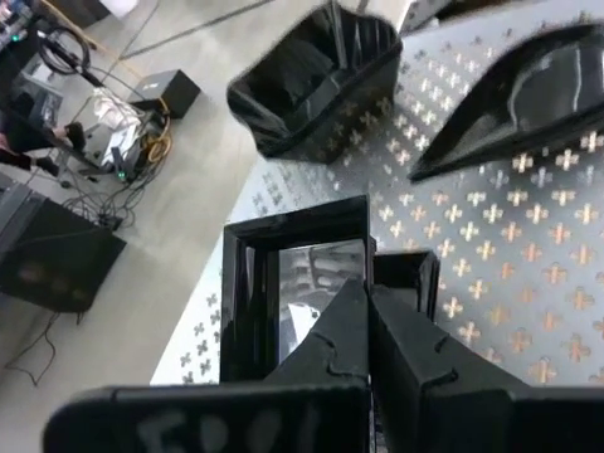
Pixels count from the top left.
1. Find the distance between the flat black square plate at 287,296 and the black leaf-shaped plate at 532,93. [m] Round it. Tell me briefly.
Somewhere around 0.13 m.
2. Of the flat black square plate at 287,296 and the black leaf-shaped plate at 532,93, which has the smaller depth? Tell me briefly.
The nearer one is the flat black square plate.
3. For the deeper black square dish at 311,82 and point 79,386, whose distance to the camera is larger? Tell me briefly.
Point 79,386 sits farther back.
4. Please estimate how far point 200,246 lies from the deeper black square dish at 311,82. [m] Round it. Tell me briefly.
I'd say 1.75 m.
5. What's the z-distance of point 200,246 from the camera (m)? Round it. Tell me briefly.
Close to 1.94 m.
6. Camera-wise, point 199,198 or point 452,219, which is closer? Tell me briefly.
Point 452,219 is closer.
